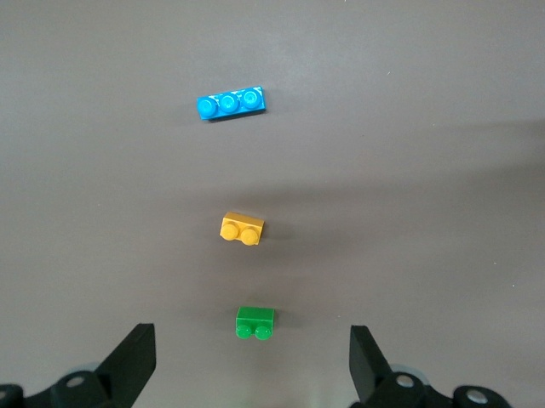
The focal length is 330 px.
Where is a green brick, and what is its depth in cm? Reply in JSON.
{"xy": [254, 320], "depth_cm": 55.9}
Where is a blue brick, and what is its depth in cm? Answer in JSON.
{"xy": [249, 99], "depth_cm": 45.4}
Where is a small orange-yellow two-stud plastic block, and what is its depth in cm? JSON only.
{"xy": [244, 229], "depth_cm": 50.8}
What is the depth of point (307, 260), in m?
0.56
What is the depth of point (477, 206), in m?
0.53
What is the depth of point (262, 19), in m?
0.47
